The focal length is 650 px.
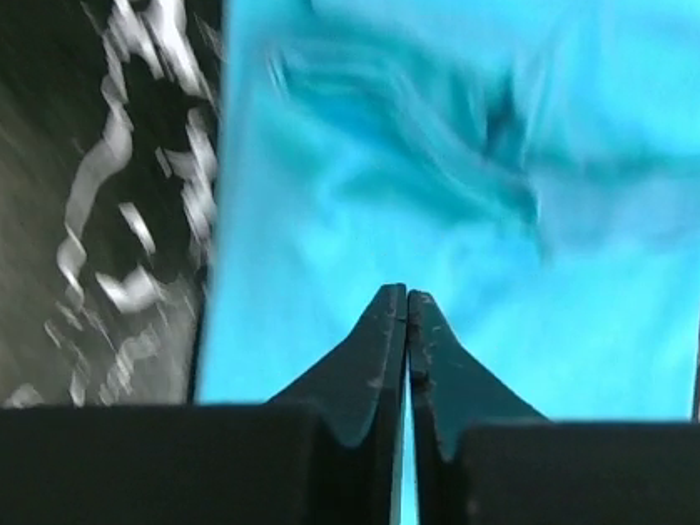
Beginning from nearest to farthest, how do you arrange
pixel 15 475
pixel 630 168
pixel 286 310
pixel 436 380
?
pixel 15 475
pixel 436 380
pixel 286 310
pixel 630 168

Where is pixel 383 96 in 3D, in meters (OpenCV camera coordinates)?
(0.010, -0.049, 0.189)

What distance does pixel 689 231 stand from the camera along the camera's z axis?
9.11 inches

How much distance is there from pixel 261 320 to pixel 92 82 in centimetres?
9.0

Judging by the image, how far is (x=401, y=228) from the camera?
0.23 metres

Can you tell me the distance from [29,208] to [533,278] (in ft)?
0.57

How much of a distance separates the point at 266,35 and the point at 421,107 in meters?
0.06

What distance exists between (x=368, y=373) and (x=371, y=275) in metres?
0.14

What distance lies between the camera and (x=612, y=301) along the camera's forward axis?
266 mm

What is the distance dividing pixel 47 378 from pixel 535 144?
17.9cm

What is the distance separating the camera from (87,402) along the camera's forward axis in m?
0.22

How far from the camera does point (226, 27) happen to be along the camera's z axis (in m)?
0.20

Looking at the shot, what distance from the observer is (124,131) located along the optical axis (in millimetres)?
204

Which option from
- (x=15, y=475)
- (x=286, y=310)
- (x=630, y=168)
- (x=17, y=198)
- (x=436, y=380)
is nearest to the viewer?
(x=15, y=475)

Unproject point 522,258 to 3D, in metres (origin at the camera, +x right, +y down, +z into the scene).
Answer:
(0.066, -0.002, 0.246)

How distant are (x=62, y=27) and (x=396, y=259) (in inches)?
4.98

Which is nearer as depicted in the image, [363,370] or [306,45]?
[363,370]

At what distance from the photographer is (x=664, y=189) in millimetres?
238

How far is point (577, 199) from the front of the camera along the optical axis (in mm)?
213

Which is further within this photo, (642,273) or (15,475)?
(642,273)

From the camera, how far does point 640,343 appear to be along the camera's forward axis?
0.905 ft

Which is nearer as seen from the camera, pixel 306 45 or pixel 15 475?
pixel 15 475

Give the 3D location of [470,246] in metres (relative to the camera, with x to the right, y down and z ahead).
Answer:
(0.044, -0.006, 0.236)
